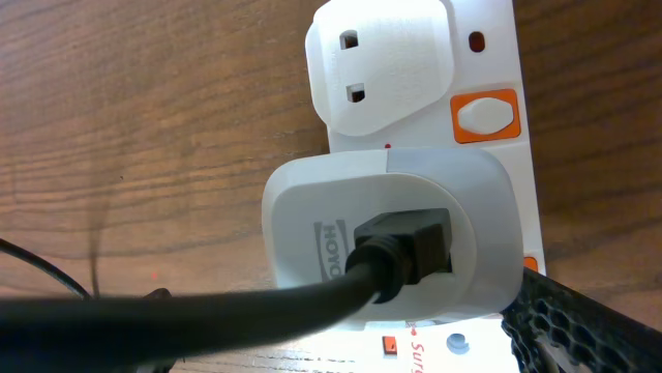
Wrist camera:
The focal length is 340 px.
Q: If the end effector should aim straight at the socket located at 525,197, what in-plane move is needed in inches?
A: Right: 2.5 inches, up: 0.9 inches
Q: What is the separation between the fingertips and the charger located at 259,310 in inches?
A: Approximately 2.6 inches
Q: Approach-axis distance from fingertips to the socket located at 525,197, please. Use inches.
A: Approximately 1.0 inches
Q: Quick one: lateral offset from the jaws to the orange switch located at 486,117 in inches?
A: Right: 2.0 inches
Q: How far in the gripper's pointing direction does the orange switch located at 486,117 lie beyond the fingertips in inches?
A: Approximately 1.3 inches
